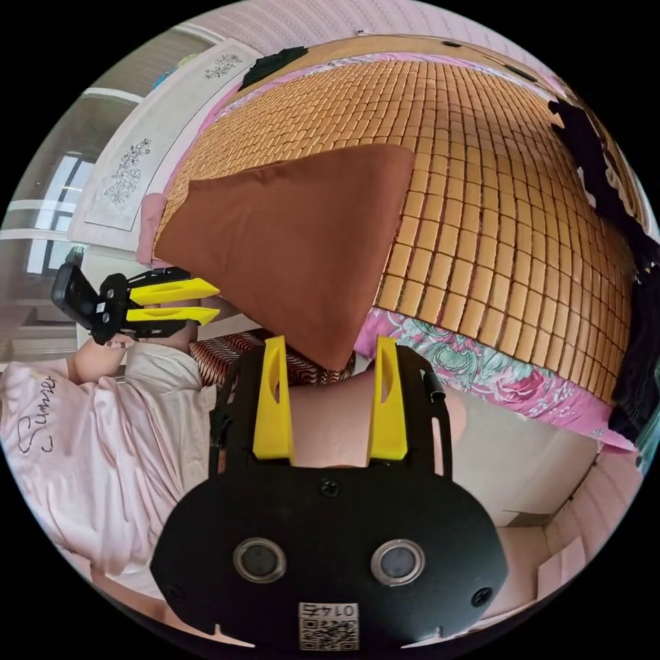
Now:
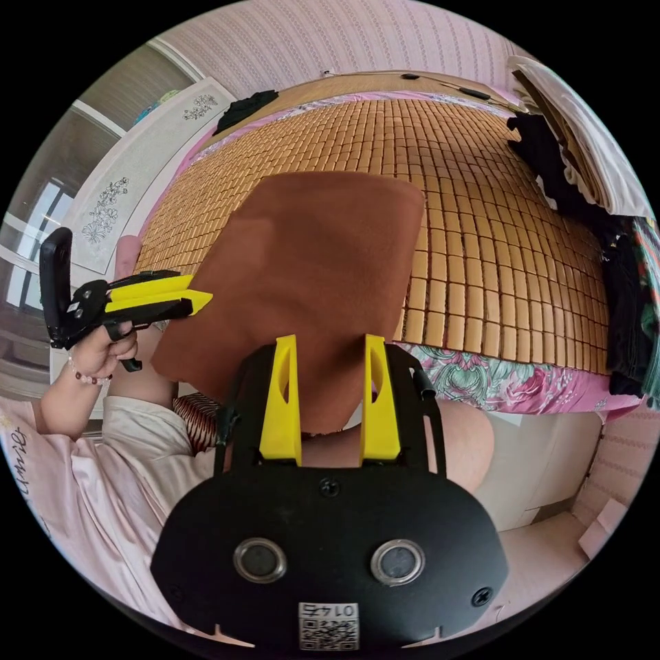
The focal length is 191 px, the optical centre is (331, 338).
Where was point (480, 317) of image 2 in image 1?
[484, 301]
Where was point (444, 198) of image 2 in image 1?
[468, 167]
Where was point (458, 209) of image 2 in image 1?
[482, 181]
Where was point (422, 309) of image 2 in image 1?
[422, 282]
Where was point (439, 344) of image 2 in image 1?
[433, 320]
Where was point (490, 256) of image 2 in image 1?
[509, 238]
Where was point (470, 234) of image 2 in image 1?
[491, 211]
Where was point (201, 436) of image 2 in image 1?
[211, 375]
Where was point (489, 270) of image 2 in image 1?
[504, 253]
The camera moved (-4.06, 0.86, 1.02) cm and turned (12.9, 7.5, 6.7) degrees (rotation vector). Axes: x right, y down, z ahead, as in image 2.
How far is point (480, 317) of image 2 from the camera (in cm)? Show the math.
Same point in image 1: (484, 301)
Lens distortion: too large to triangulate
Depth ≈ 20.4 cm
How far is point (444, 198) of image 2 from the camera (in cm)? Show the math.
Same point in image 1: (468, 167)
Lens distortion: too large to triangulate
Depth ≈ 23.8 cm
